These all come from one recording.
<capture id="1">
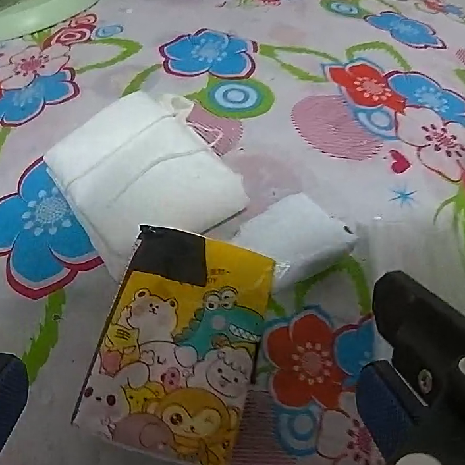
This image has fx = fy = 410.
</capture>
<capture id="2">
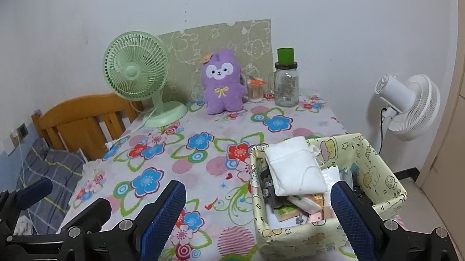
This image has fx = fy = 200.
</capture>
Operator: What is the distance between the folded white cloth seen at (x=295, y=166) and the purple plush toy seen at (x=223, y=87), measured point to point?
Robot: 44cm
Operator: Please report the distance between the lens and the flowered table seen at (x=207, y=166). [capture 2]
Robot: Roughly 43cm.
